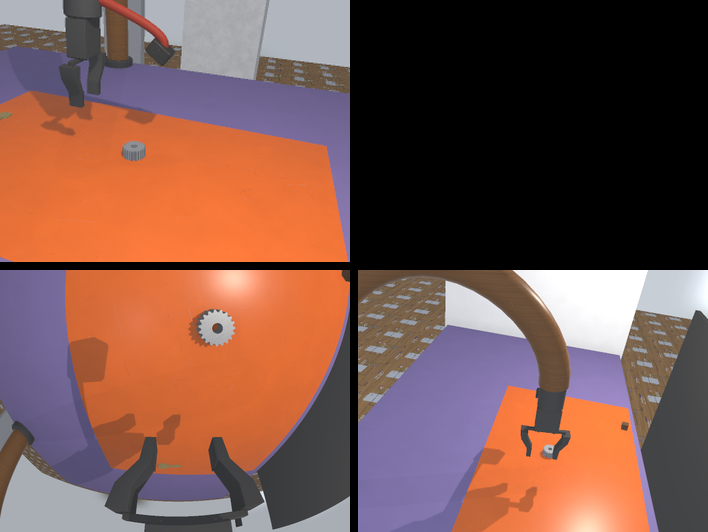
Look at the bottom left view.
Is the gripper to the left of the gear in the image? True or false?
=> True.
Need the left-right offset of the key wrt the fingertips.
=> Around 2.6 cm to the left.
